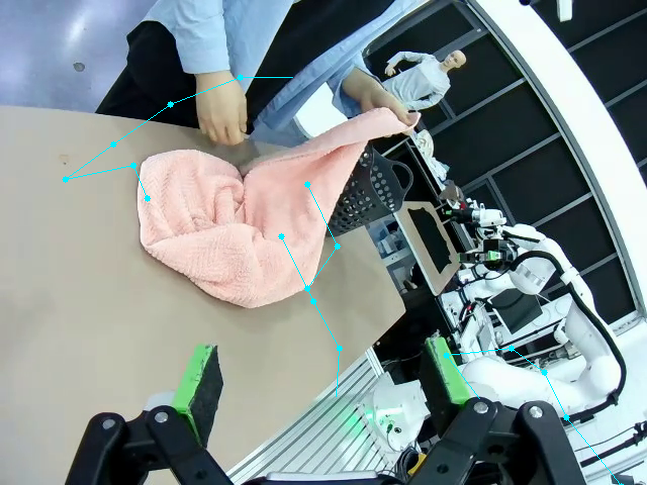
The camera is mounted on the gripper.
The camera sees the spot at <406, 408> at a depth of 96 centimetres.
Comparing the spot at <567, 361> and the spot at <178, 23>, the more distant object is the spot at <567, 361>.
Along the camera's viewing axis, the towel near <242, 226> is 57 centimetres out.
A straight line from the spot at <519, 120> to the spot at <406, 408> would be 466 centimetres long.
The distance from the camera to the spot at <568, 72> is 363 centimetres.
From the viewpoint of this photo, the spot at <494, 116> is 443 centimetres away.
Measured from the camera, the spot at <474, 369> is 87 centimetres away.
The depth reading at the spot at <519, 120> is 426 centimetres.
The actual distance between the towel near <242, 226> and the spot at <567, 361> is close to 495 centimetres.
